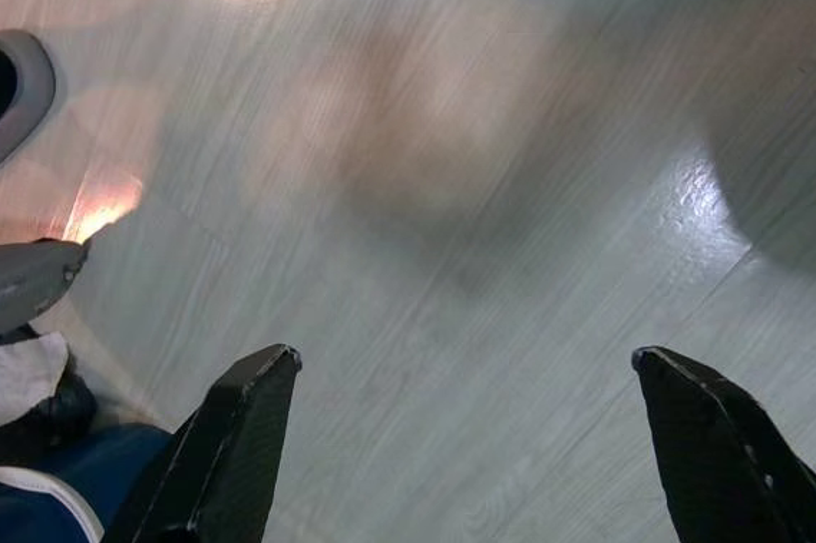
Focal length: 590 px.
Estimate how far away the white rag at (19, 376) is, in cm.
64.4
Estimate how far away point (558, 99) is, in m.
0.451
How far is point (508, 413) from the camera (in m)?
0.515
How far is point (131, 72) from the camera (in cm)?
55.1
